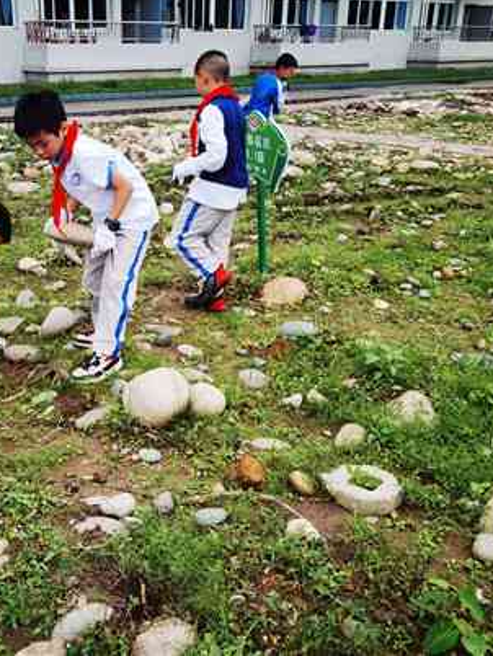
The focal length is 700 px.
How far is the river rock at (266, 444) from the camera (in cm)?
286.1
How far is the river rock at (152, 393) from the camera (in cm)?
301.4
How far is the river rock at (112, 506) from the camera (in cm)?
247.1
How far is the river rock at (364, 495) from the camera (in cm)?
249.2
